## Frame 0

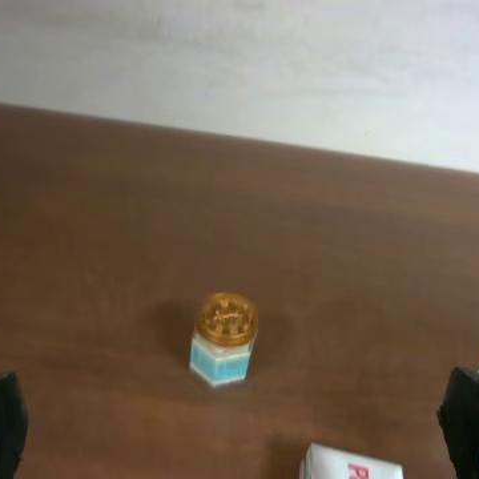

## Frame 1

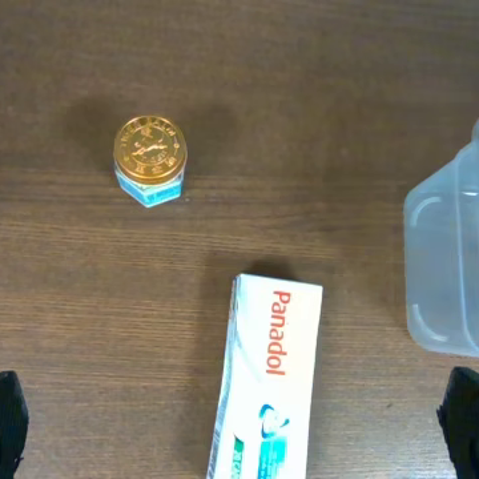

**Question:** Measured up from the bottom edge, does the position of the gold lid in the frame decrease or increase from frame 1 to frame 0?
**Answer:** decrease

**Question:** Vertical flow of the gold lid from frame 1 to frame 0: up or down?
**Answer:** down

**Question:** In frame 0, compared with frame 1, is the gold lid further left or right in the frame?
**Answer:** right

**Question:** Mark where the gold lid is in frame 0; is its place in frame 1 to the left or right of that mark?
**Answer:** left

